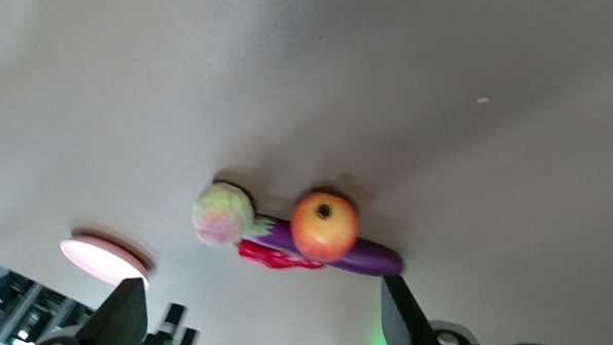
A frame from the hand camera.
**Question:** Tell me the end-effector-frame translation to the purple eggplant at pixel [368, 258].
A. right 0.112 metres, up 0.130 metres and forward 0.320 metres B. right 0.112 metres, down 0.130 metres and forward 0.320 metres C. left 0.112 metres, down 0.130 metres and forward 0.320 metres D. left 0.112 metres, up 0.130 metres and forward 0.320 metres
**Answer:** B

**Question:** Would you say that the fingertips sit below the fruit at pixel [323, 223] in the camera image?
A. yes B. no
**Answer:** A

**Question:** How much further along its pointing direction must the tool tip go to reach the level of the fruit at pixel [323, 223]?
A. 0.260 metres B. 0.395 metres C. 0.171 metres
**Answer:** A

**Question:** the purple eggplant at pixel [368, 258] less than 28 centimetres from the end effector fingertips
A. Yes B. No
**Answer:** B

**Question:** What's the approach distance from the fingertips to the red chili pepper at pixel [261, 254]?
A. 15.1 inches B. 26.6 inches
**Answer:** A

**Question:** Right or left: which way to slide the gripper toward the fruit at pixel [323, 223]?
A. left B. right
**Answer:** B

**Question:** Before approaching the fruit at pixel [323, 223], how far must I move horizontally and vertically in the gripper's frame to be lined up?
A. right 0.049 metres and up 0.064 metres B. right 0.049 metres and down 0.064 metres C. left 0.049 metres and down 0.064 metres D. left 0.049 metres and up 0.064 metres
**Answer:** B

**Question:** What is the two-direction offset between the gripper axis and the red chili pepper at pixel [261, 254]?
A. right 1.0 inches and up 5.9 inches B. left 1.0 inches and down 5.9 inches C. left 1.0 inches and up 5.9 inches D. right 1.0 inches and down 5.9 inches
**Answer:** B

